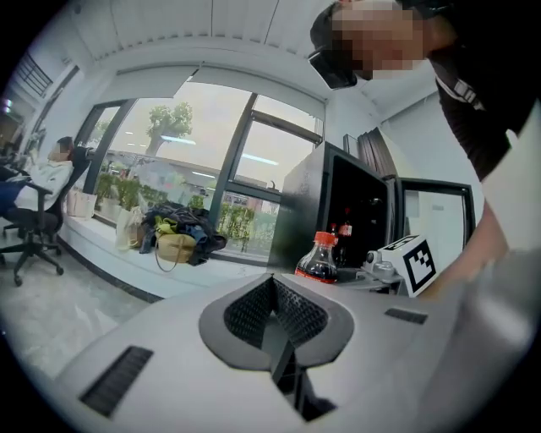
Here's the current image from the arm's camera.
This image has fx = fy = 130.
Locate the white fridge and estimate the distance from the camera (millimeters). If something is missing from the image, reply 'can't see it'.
can't see it
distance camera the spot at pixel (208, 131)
From the viewpoint of this photo, the spot at pixel (208, 131) is 1065 mm away.
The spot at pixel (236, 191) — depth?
The z-distance from the camera to the spot at pixel (236, 191) is 1101 mm.
